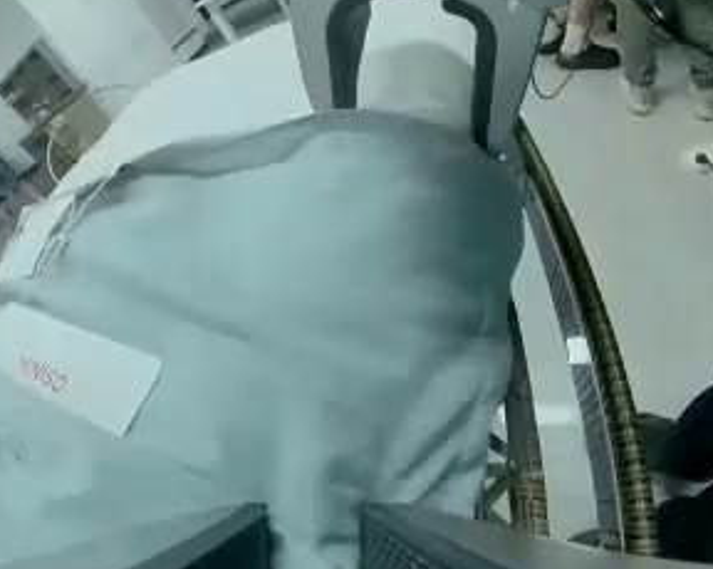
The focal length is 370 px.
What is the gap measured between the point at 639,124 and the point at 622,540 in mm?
1607

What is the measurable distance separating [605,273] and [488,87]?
98.5cm

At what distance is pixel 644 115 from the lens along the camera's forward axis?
1.242m

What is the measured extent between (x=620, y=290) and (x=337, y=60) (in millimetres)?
1015

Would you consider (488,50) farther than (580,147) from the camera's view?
No

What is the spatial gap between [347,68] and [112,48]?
451.5 cm

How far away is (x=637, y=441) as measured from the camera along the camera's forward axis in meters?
0.153

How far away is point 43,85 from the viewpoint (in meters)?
2.694

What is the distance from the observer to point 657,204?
0.998 m

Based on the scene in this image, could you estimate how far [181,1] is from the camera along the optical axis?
13.502ft

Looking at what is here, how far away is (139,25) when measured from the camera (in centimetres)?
345.1

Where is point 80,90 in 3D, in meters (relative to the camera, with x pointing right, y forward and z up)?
(-2.550, 2.831, 1.928)

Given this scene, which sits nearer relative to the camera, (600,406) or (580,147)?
(600,406)

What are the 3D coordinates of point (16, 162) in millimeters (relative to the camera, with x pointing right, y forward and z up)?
(-3907, 3295, 1558)

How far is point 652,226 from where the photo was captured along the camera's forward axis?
96.4 centimetres

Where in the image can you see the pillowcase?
(280, 317)

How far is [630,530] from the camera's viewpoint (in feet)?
0.430
